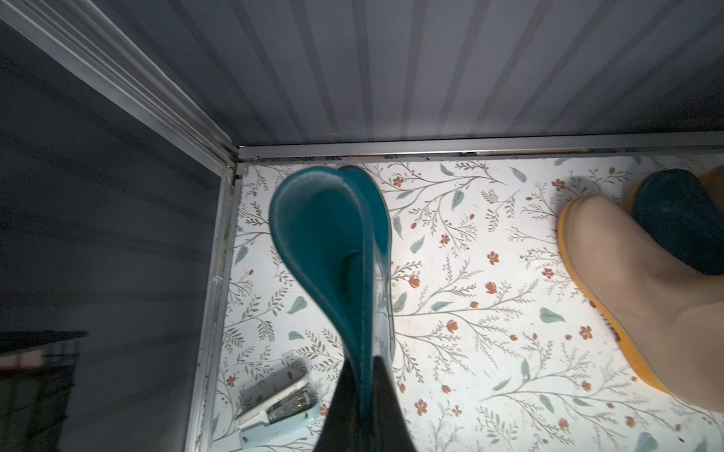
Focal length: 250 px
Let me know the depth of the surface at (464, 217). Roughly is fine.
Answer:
Looks like 0.38 metres.
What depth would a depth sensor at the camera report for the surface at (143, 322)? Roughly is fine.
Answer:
I'd say 0.32 metres.
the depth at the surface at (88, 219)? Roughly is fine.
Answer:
Its depth is about 0.26 metres.
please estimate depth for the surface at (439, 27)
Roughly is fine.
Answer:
It's roughly 0.25 metres from the lens.
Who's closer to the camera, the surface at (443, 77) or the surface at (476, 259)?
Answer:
Going with the surface at (443, 77).
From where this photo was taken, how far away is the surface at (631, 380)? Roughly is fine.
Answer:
The camera is 0.32 metres from the surface at (631, 380).
